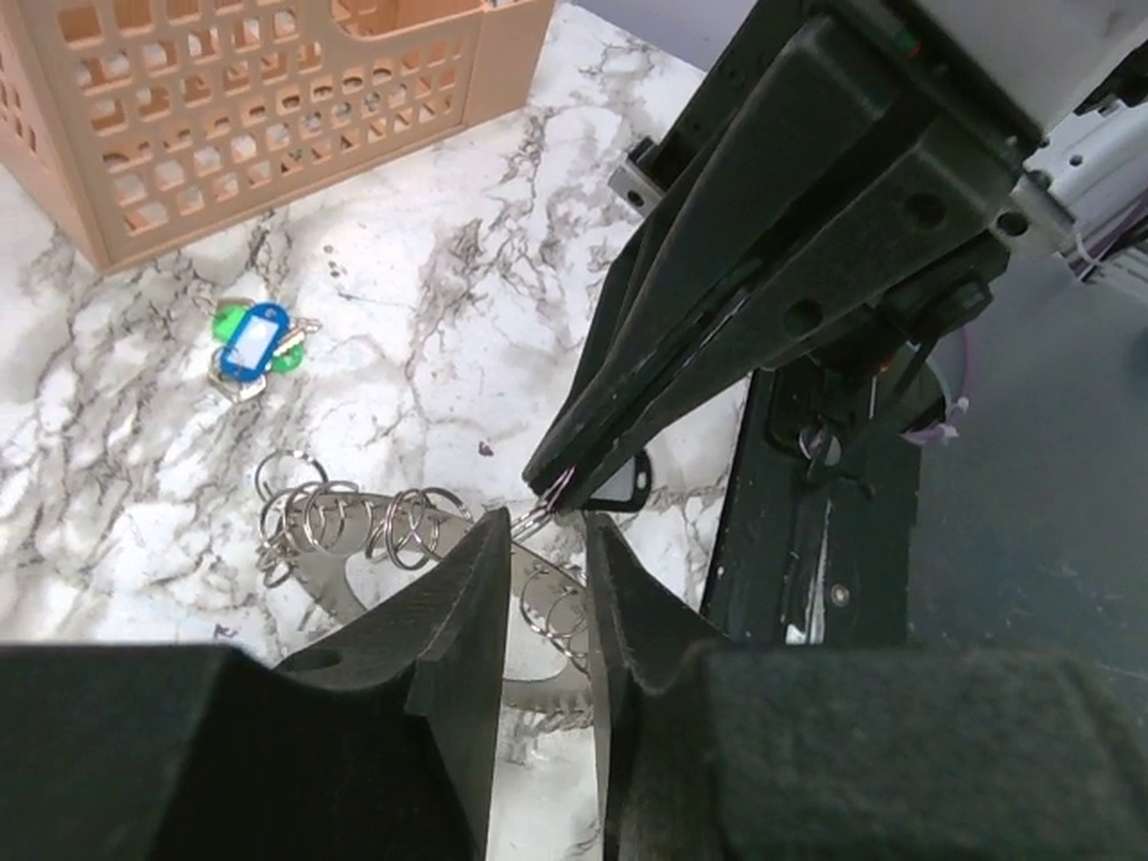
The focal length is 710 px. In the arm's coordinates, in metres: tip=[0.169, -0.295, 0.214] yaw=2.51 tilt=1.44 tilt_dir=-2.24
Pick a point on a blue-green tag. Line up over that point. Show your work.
Blue-green tag: at (253, 343)
Where the gripper would land: (429, 709)
Offset right in the image: about -0.110 m
Offset up in the image: about 0.169 m
Image right, in the arm's axes = (cos(yaw), sin(yaw)) = (cos(2.51), sin(2.51)) = (-0.807, 0.590)
Image up, in the arm's axes = (-sin(yaw), cos(yaw)) = (-0.590, -0.807)
Move = offset right * image right + offset up * image up = -0.110 * (-0.807, 0.590) + 0.169 * (-0.590, -0.807) = (-0.011, -0.201) m
New position = tip + move = (0.169, -0.295) + (-0.011, -0.201) = (0.158, -0.496) m
Distance to move = sqrt((-0.011)^2 + (-0.201)^2) = 0.201 m
Lined up before the move (within 0.02 m)? 0.201 >= 0.02, so no
